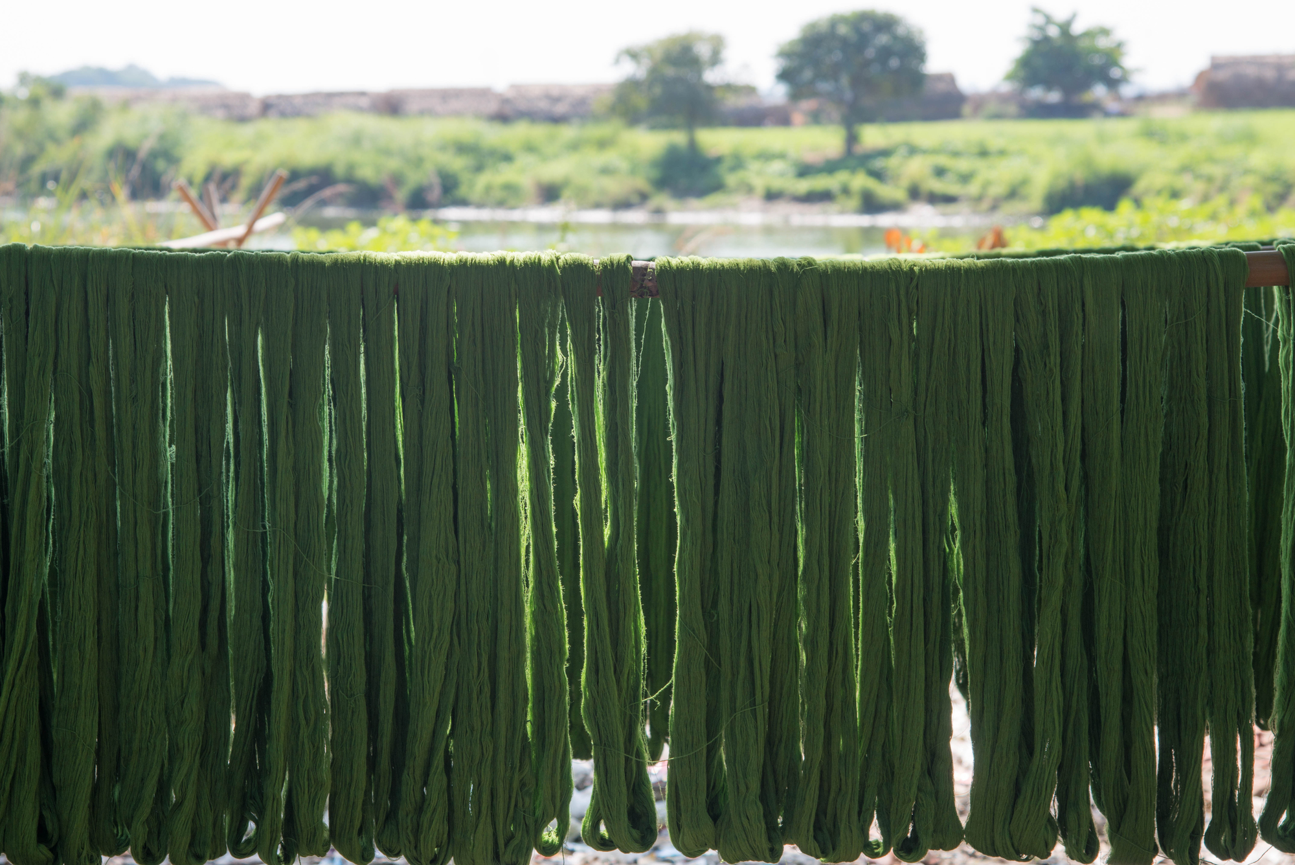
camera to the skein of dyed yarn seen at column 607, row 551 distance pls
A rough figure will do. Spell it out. One hundred twenty-five centimetres
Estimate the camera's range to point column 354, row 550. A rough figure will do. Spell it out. One hundred twenty-six centimetres
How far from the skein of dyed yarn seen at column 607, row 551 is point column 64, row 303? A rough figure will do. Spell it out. Sixty-seven centimetres
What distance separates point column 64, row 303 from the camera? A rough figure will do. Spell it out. One hundred twenty-four centimetres
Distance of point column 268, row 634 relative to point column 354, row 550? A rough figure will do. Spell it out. Fifteen centimetres
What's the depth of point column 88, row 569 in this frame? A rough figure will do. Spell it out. One hundred twenty-five centimetres
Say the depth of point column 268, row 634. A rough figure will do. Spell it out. One hundred twenty-eight centimetres
